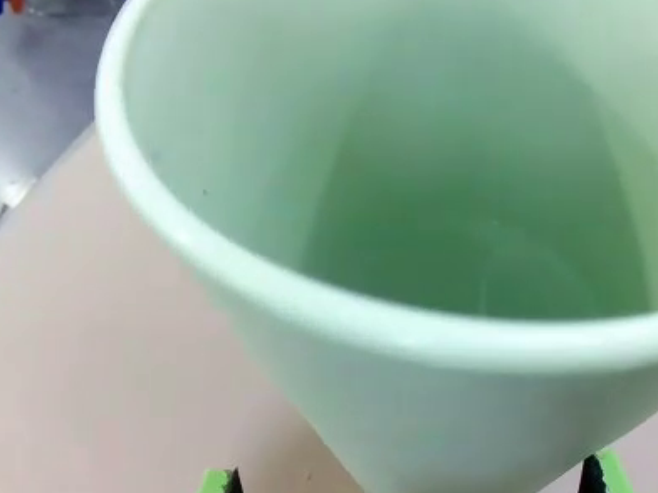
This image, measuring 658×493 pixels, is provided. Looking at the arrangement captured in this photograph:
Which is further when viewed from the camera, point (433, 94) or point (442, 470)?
point (433, 94)

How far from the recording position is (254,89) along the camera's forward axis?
9.5cm

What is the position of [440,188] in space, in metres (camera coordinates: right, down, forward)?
(0.025, -0.013, 0.138)

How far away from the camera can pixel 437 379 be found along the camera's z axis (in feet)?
0.157

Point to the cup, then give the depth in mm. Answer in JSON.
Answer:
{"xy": [482, 200], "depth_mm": 140}

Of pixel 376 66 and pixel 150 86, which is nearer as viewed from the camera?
pixel 150 86

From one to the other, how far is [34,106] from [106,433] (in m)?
1.799

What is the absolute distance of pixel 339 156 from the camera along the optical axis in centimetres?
11.9

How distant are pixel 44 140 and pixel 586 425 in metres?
1.798

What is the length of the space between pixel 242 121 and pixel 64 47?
2.089 m

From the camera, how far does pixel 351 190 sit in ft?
0.416

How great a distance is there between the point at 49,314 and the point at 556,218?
20.0cm

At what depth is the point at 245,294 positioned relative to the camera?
50 millimetres

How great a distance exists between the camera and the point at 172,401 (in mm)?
208

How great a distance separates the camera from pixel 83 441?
20.2cm

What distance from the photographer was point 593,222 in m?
0.125

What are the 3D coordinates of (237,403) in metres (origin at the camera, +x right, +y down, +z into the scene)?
(-0.032, 0.054, 0.204)

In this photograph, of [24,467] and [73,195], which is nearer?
[24,467]
